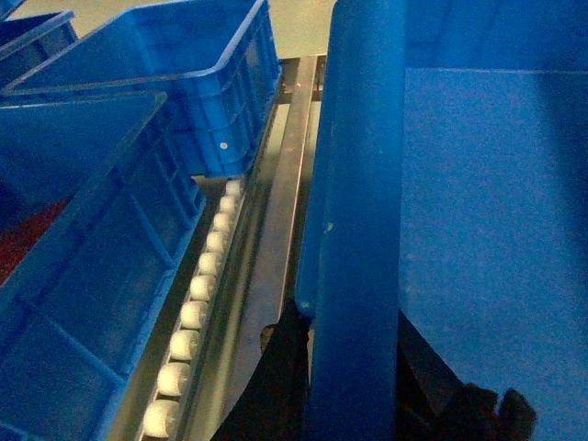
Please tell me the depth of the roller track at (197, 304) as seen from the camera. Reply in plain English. It's about 41.9 cm away.
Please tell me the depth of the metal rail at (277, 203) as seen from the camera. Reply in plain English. It's about 52.2 cm away.
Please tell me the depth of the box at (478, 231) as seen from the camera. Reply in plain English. It's about 23.8 cm away.
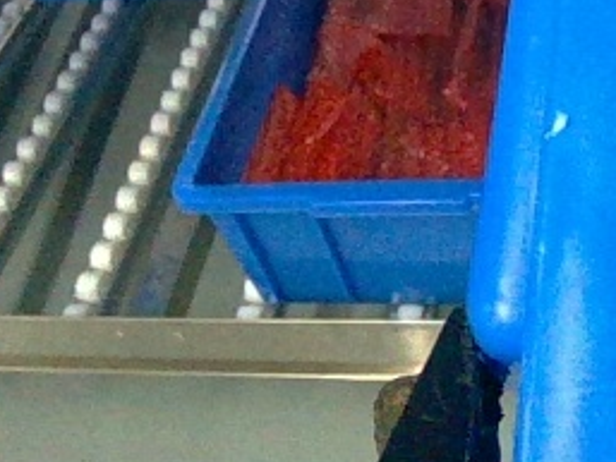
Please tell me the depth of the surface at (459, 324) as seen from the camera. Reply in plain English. It's about 8.4 cm away.
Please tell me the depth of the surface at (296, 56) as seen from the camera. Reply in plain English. It's about 90.8 cm away.
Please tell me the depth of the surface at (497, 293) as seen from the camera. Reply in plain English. It's about 7.5 cm away.
